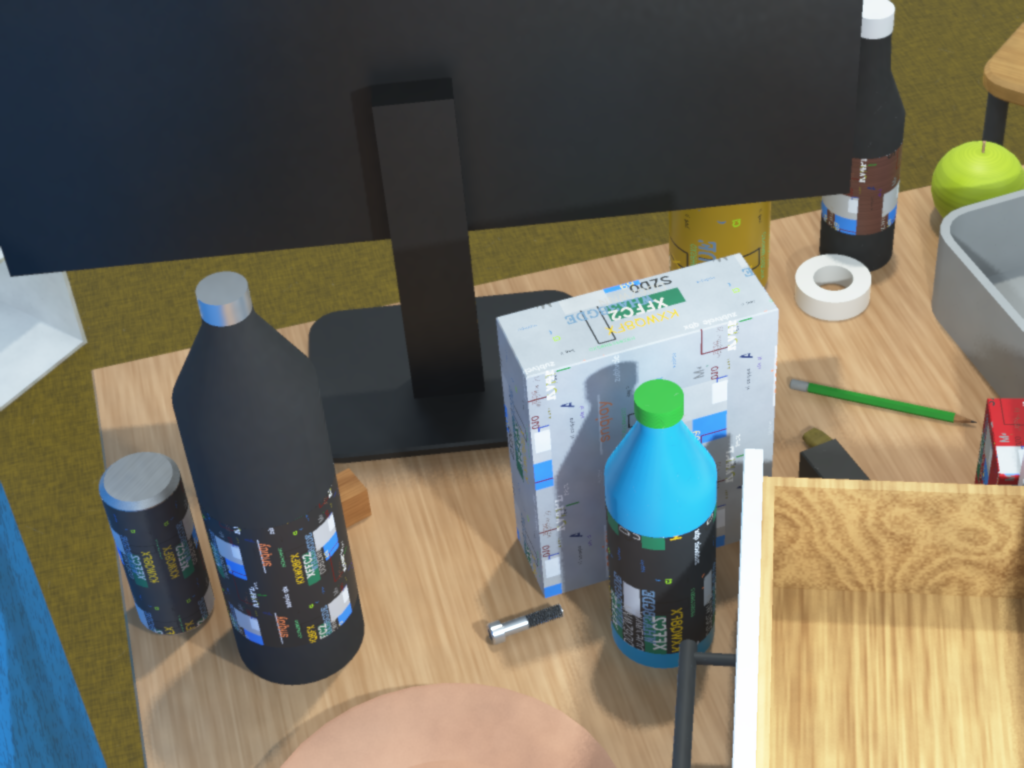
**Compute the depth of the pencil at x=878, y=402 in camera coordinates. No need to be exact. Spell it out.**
one hundred thirty-eight centimetres

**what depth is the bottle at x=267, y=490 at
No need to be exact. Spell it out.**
one hundred ten centimetres

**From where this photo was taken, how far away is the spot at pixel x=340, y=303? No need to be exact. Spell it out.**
two hundred eighty-four centimetres

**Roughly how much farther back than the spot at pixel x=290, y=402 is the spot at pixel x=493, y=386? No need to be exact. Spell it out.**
thirty-four centimetres

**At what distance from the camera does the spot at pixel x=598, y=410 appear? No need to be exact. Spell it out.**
one hundred seventeen centimetres

